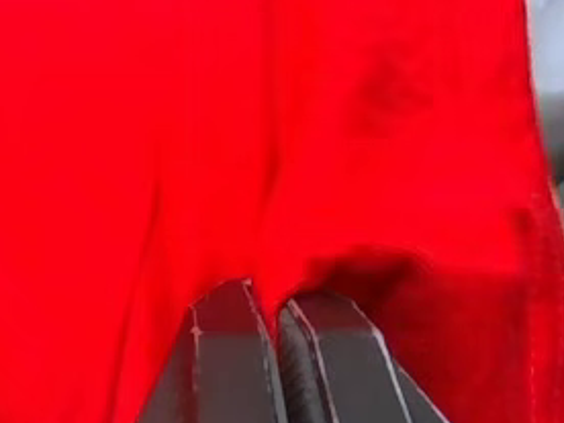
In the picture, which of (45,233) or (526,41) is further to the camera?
(526,41)

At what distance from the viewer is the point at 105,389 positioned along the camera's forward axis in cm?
9.4

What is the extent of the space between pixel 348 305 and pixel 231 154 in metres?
0.036

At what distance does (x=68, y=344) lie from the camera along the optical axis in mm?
98

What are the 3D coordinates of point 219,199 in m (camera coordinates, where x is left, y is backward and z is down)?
(0.008, -0.106, -0.002)

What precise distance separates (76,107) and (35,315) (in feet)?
0.126

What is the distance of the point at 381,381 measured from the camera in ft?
0.235

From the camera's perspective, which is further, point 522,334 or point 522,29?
point 522,29

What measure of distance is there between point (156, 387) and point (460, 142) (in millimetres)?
68

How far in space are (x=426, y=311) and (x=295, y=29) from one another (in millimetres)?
53

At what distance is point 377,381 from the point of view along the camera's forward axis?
0.234 ft

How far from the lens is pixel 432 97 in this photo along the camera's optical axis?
0.130 m

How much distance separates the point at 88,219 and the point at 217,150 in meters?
0.020

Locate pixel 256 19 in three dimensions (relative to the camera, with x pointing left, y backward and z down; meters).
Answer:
(0.005, -0.132, -0.031)

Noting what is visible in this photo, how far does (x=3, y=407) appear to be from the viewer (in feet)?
0.300

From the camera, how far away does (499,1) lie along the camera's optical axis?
15.3 centimetres

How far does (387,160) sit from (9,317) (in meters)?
0.055

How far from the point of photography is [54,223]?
10.9 centimetres

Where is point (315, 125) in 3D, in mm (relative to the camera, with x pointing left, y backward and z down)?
(-4, -115, -12)

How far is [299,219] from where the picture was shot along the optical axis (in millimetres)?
101
